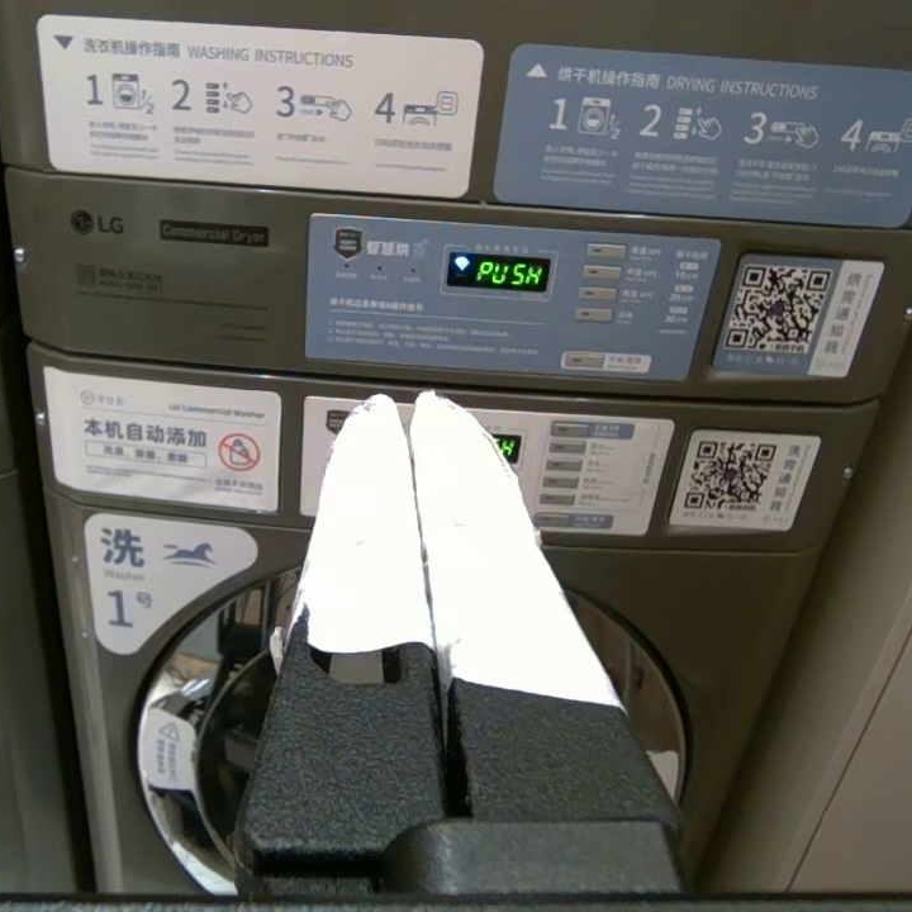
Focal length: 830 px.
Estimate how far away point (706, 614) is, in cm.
71.8
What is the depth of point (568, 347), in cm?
59.3
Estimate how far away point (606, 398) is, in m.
0.613
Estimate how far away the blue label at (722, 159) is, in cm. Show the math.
Real size ~ 9.5 cm
Edge pixels: (719, 216), (730, 60)
Apparent size = sqrt((730 - 719)**2 + (216 - 60)**2) = 156 px
Depth = focal length * real size / apparent size = 830 * 9.5 / 156 = 50.5 cm
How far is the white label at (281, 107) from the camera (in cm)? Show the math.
Real size ~ 28.2 cm
Edge pixels: (43, 93), (475, 119)
Apparent size = sqrt((475 - 43)**2 + (119 - 93)**2) = 433 px
Depth = focal length * real size / apparent size = 830 * 28.2 / 433 = 54.1 cm
